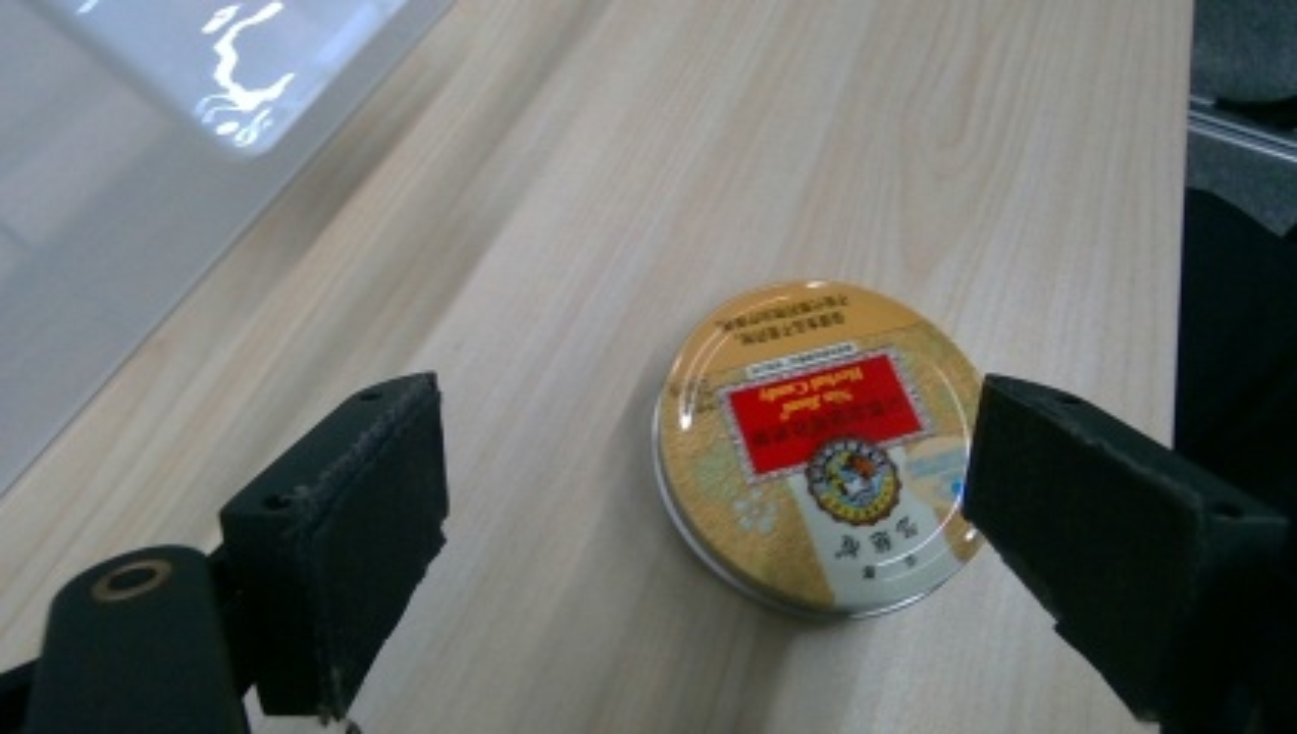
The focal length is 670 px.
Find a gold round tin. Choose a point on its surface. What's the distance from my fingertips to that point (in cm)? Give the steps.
Where the fingertips would meet: pixel (705, 411), depth ≈ 11.4 cm
Gold round tin: pixel (818, 405), depth ≈ 13.5 cm
Forward = object depth - fingertip depth = 13.5 - 11.4 = 2.1 cm
Right of the fingertips ≈ 2.5 cm
Down from the fingertips ≈ 0.0 cm
Straight-line distance = sqrt(forward^2 + right^2 + down^2) = sqrt(2.1^2 + 2.5^2 + 0.0^2) = 3.3 cm
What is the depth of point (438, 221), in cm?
18.1
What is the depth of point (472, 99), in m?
0.20
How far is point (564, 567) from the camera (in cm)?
14.3
